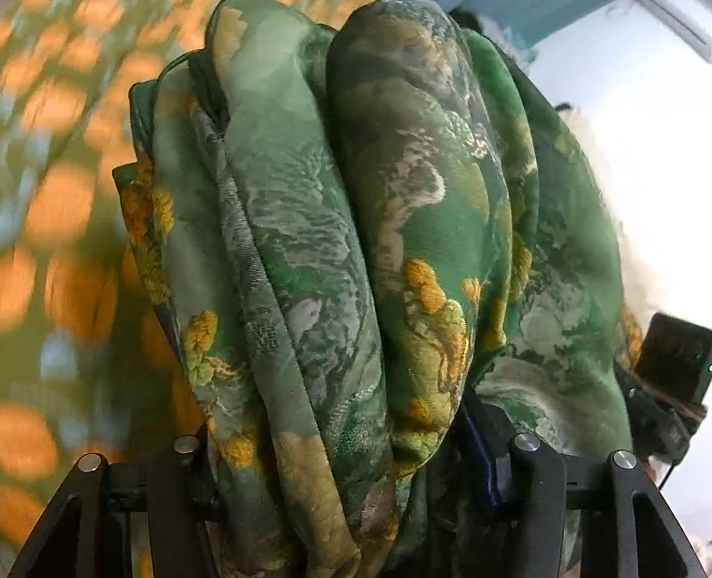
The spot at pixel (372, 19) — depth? 67 mm
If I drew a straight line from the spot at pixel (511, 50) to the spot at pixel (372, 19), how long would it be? 2681 mm
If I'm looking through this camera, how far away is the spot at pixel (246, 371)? 67 mm
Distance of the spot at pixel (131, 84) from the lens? 193 mm
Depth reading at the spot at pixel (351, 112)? 71 mm
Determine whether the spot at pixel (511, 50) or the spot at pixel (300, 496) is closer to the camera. the spot at pixel (300, 496)
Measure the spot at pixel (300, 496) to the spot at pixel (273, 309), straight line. 38 mm
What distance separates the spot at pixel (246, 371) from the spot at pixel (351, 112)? 59 mm
